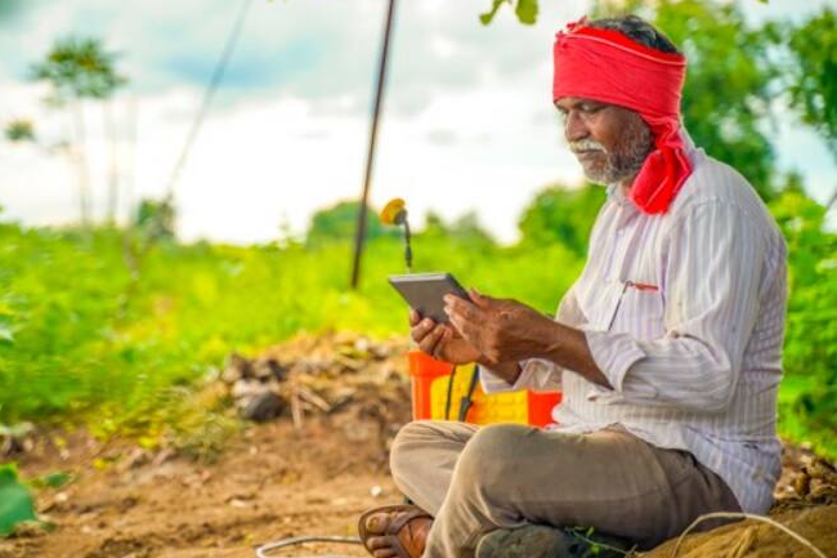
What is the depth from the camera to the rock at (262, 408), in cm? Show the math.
Edge pixels: (238, 411), (286, 401)
Physical size parallel to the image plane ≈ 24.6 cm
Apparent size = √((286 − 238)² + (411 − 401)²) = 49 px
Focal length ≈ 1400 px
Distance = focal length × physical size / apparent size = 1400 × 24.6 / 49 = 702.9 cm
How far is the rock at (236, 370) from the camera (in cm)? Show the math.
Edge pixels: (222, 372), (254, 372)
Physical size parallel to the image plane ≈ 17.1 cm
Apparent size = 254 − 222 = 32 px
Distance = focal length × physical size / apparent size = 1400 × 17.1 / 32 = 748.1 cm
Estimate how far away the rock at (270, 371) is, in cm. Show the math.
Edge pixels: (253, 370), (287, 370)
Physical size parallel to the image plane ≈ 17.5 cm
Apparent size = 287 − 253 = 34 px
Distance = focal length × physical size / apparent size = 1400 × 17.5 / 34 = 720.6 cm
